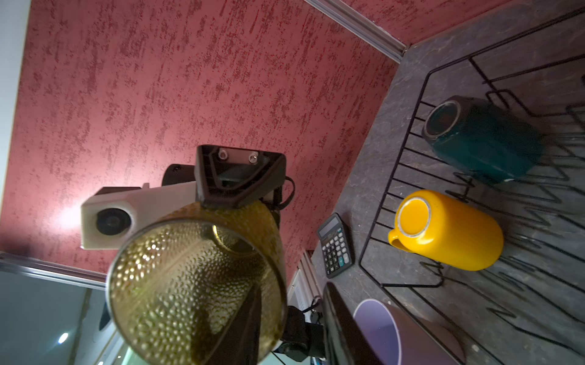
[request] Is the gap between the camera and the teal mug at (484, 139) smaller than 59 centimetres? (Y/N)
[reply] Y.
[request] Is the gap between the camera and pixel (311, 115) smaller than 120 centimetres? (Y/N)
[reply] Y.
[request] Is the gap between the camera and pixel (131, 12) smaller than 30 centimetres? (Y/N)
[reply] N.
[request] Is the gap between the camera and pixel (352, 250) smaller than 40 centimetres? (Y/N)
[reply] N.
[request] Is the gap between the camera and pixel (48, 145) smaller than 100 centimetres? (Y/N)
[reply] Y.
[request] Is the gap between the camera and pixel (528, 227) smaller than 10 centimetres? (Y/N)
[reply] N.
